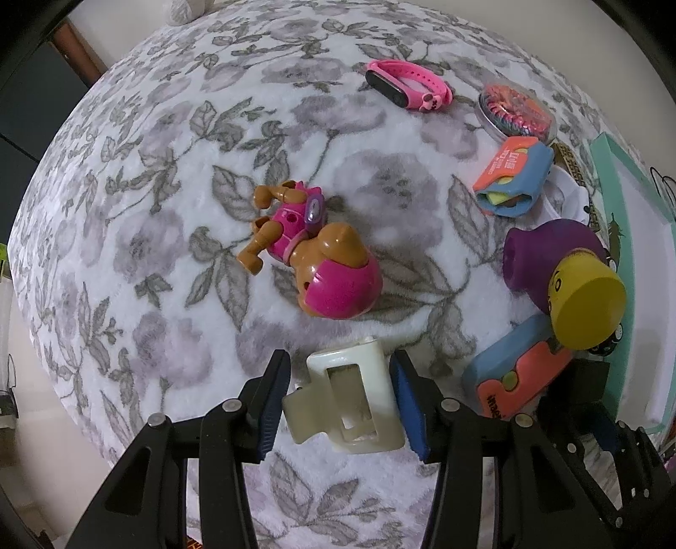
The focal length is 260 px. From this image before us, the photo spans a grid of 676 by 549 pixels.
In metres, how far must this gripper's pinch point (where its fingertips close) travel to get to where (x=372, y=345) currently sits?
0.04

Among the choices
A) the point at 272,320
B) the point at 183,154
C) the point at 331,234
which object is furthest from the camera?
the point at 183,154

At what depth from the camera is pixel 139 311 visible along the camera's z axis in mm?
137

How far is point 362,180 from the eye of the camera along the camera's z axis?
0.14m

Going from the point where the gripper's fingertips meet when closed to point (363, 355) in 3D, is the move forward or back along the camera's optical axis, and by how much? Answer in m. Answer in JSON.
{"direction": "back", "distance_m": 0.031}

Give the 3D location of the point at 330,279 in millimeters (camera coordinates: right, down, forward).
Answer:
(-2, -4, 100)

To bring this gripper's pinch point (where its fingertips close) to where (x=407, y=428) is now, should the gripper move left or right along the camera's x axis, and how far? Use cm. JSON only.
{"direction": "right", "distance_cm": 2.5}

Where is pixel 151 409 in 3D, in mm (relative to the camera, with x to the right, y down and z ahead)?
(-123, 79, 127)

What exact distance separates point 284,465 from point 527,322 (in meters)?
0.16

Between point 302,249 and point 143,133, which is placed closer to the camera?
point 302,249

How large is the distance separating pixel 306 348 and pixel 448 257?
91 millimetres

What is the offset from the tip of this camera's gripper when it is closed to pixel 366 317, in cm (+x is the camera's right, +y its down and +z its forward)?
(1.5, -2.1, 0.1)

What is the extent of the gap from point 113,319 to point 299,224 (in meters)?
0.16

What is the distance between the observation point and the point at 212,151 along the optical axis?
0.15m

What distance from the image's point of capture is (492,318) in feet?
0.42

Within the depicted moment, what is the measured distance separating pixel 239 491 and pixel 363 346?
0.07 meters

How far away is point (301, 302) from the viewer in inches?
4.47

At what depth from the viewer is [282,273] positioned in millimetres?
136

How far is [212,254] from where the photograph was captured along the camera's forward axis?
0.14 meters

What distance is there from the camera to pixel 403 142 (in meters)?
0.15

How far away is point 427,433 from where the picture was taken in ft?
0.21

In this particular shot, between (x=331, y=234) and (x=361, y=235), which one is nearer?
(x=331, y=234)

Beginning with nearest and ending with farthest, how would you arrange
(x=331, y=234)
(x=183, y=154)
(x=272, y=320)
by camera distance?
(x=331, y=234) < (x=272, y=320) < (x=183, y=154)

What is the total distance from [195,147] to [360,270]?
6.41 inches

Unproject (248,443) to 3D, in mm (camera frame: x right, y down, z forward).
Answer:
(-26, 44, 63)

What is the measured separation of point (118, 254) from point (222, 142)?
0.380ft
